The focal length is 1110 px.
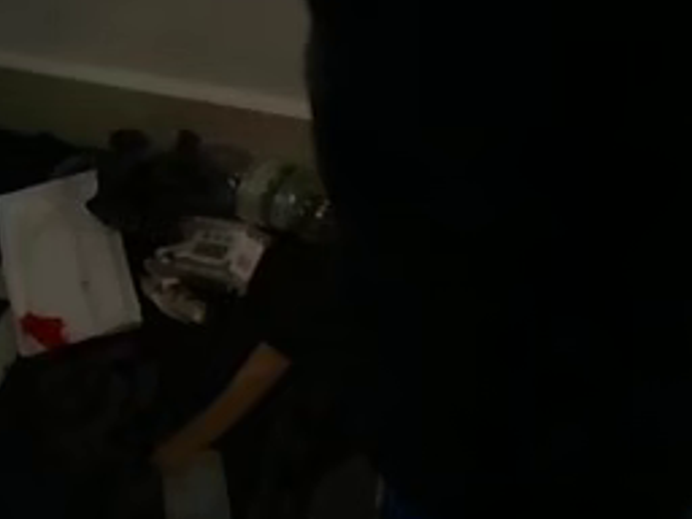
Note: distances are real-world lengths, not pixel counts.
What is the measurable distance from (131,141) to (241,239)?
5.10 inches

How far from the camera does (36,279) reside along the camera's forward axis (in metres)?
0.922

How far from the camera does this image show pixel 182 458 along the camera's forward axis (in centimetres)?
80.7

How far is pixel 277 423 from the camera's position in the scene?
2.646 feet

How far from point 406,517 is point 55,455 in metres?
0.789

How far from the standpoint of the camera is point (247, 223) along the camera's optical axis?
930mm

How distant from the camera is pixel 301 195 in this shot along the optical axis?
3.032 ft

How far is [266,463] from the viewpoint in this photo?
0.789 metres

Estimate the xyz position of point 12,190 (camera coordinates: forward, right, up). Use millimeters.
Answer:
(1009, -301, 62)

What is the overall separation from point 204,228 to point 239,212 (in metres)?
0.032

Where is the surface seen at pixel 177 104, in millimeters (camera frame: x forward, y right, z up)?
(948, -143, 133)

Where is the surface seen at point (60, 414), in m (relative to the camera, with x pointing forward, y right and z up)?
(0.826, -0.210, -0.116)

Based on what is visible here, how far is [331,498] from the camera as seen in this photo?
8.5 cm

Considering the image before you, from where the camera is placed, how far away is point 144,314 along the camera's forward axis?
0.894 meters

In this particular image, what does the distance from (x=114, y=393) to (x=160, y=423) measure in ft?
0.132

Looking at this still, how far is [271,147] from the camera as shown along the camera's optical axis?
939 millimetres
